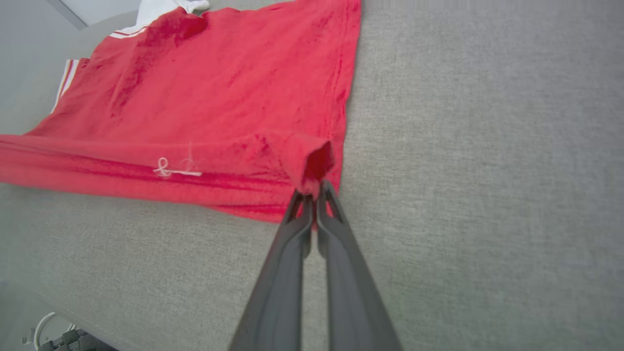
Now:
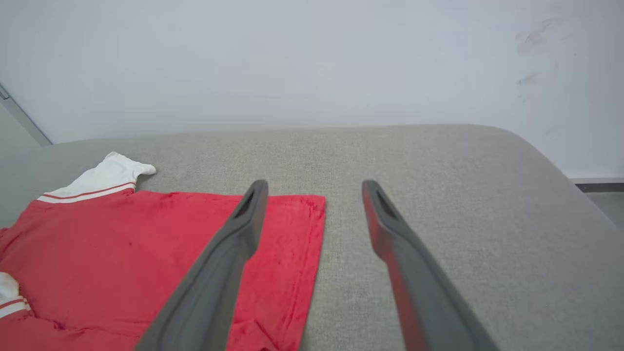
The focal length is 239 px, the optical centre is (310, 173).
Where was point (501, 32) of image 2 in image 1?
out of view
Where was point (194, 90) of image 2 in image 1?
out of view
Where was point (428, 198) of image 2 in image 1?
[527, 24]
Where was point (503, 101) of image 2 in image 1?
out of view
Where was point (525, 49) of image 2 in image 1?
out of view
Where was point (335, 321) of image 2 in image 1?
[378, 161]
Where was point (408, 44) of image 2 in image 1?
out of view
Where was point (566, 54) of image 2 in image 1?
out of view
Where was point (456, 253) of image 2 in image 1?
[561, 90]
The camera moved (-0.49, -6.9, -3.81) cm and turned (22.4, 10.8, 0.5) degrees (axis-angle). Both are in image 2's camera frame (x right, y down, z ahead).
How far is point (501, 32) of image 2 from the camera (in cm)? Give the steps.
Match in image 1: out of view, so can't triangulate
Depth: about 47.0 cm
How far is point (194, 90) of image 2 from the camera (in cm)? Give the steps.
Match in image 1: out of view, so can't triangulate
Depth: about 60.8 cm
